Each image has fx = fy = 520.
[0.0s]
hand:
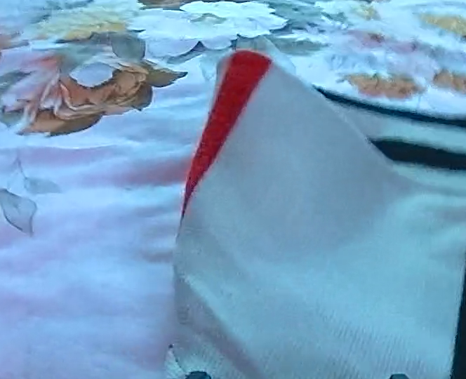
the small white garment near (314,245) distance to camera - 8.1 inches
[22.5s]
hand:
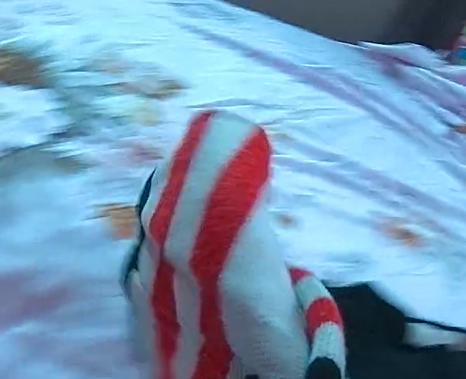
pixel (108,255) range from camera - 13.2 inches
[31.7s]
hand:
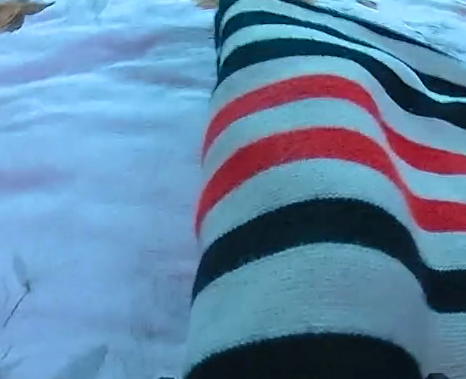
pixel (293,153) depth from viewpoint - 6.5 inches
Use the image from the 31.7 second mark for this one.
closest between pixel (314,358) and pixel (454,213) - pixel (314,358)
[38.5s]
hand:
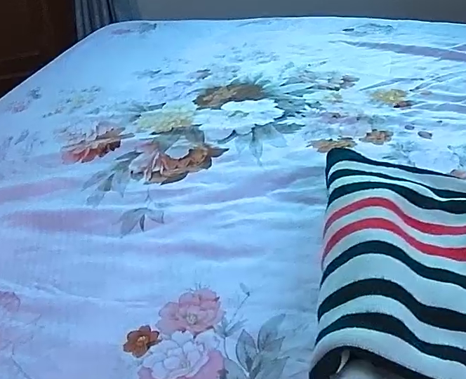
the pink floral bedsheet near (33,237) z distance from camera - 22.9 inches
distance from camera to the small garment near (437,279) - 15.1 inches
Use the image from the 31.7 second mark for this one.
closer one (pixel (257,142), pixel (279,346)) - pixel (279,346)
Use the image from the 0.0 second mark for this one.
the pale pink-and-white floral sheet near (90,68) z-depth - 14.8 inches
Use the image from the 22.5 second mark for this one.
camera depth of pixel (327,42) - 41.4 inches
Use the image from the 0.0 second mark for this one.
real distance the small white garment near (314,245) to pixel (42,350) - 4.5 inches
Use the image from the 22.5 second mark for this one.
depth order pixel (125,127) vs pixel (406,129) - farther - pixel (406,129)
